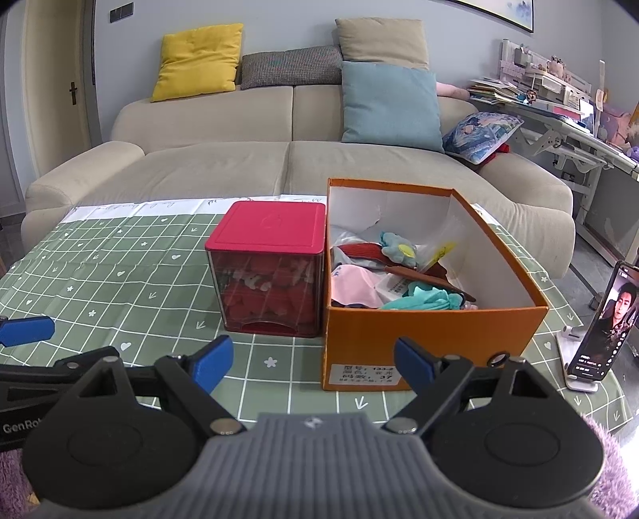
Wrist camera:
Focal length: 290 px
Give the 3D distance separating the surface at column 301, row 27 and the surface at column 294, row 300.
Approx. 1.44 m.
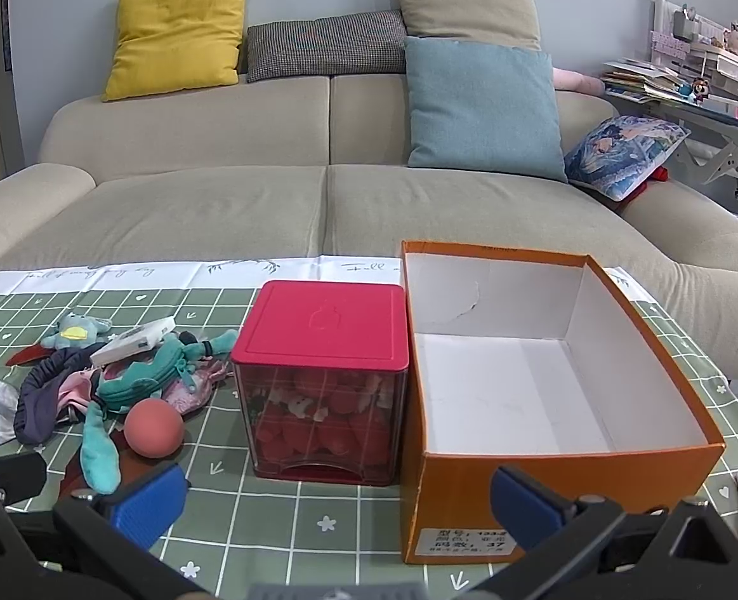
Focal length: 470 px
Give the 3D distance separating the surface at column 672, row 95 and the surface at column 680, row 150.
Approx. 0.19 m.
